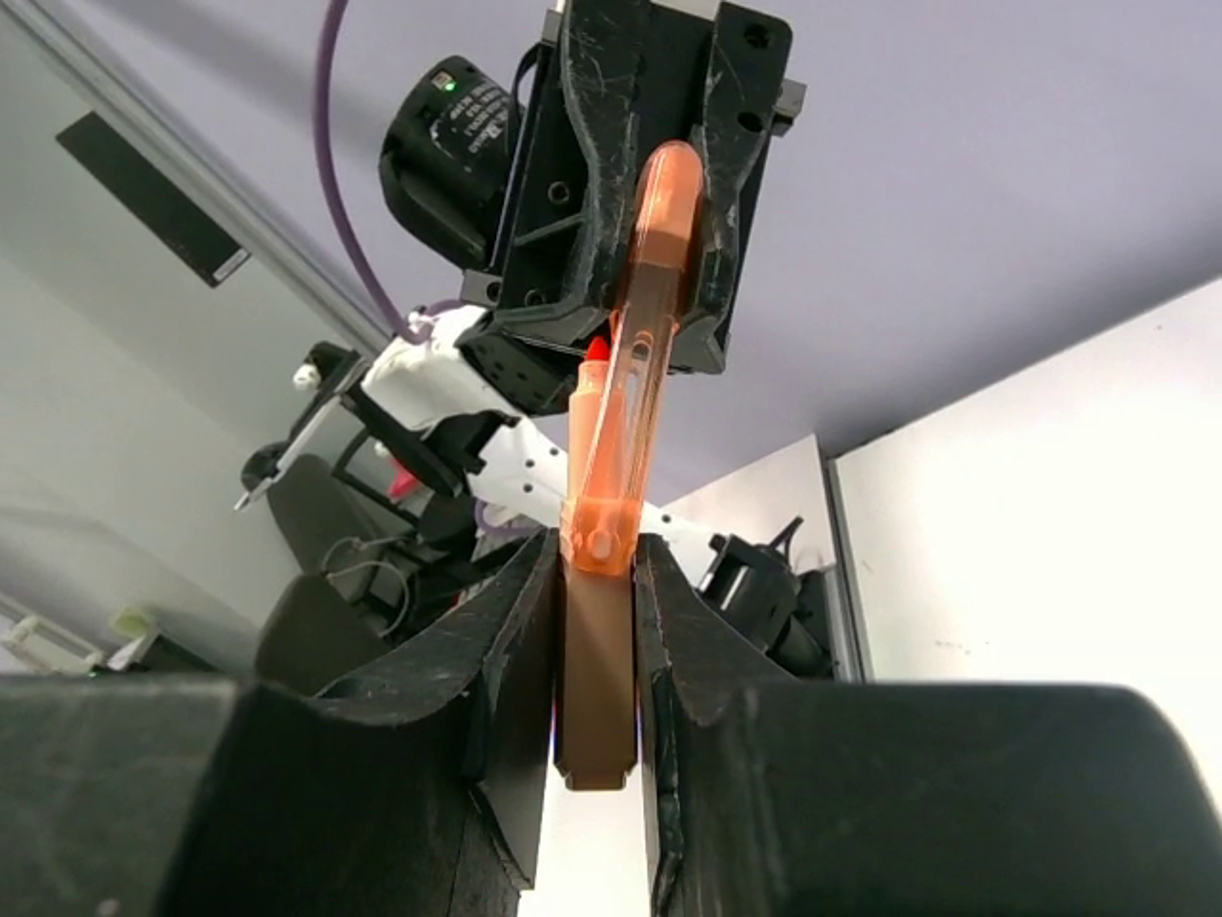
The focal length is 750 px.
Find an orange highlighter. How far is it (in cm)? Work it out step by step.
Pixel: (617, 400)
Edges: (578, 787), (652, 155)
Apparent size = sqrt((652 - 578)**2 + (787 - 155)**2) = 636 px
True size ~ 11.7 cm
Distance = focal length * true size / apparent size = 750 * 11.7 / 636 = 13.8 cm
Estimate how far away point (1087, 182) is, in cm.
64.8
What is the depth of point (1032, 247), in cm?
68.7
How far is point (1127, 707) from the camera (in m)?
0.033
